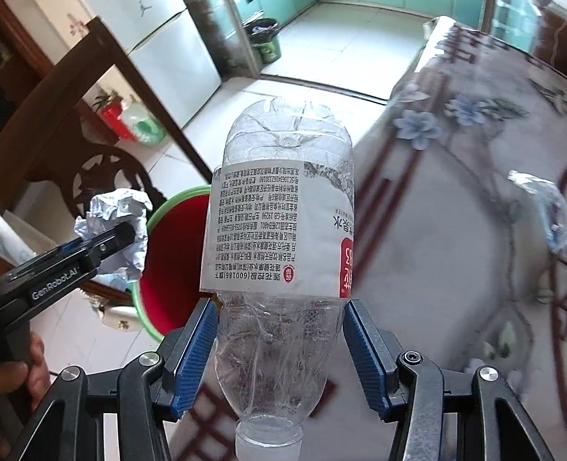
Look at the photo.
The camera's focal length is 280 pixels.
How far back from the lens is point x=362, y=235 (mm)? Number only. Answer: 252
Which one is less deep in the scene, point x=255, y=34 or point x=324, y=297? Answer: point x=324, y=297
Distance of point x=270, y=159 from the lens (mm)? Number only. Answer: 107
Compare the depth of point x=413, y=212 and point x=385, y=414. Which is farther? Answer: point x=413, y=212
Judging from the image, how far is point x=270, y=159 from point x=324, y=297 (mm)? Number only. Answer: 56
